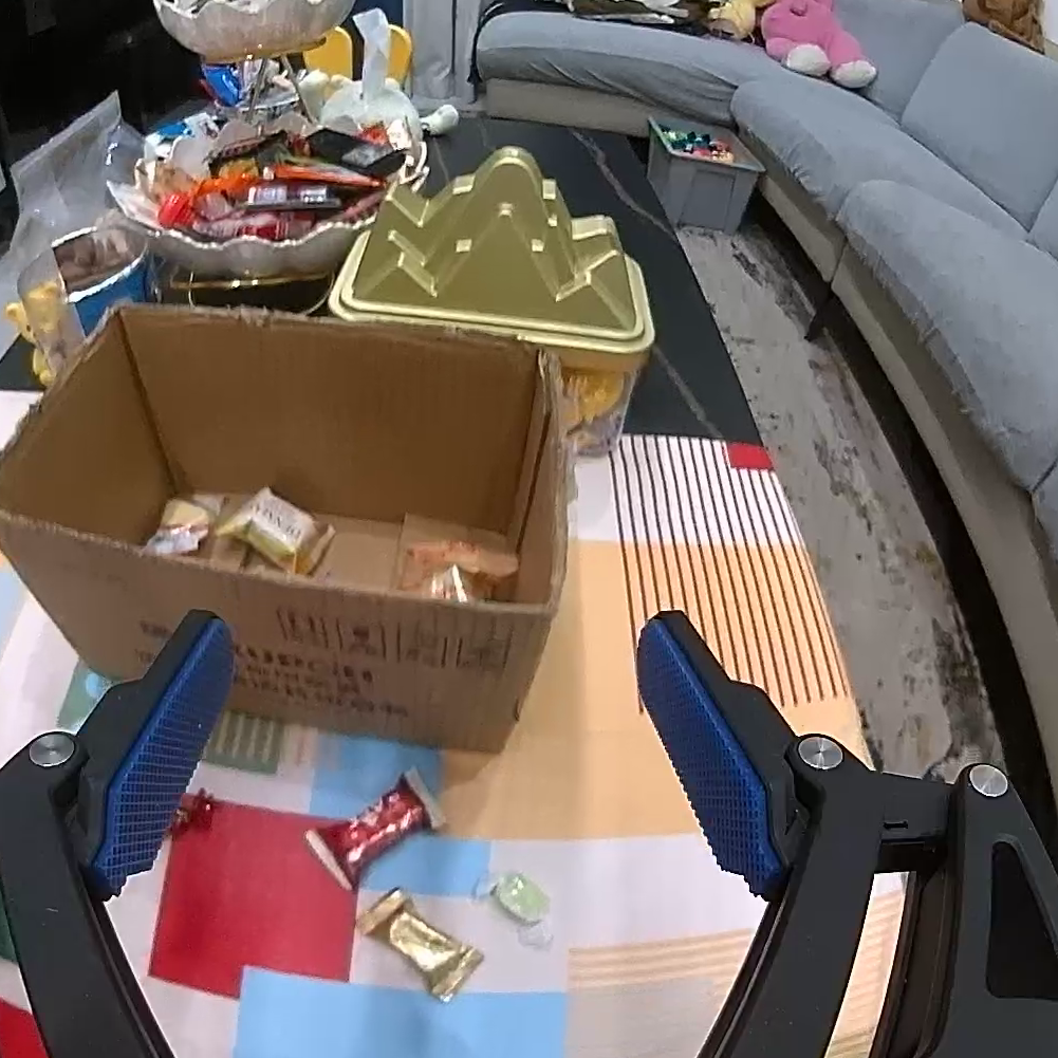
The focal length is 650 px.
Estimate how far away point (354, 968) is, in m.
0.225
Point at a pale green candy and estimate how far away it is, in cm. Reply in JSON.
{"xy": [520, 899], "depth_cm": 24.6}
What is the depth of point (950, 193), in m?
1.014
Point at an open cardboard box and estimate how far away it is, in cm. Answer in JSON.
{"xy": [319, 642], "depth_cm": 22.8}
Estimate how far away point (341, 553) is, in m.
0.386
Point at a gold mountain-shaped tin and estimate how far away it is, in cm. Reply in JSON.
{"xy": [500, 261], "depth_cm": 37.9}
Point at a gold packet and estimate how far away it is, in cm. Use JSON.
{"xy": [420, 945], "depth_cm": 22.9}
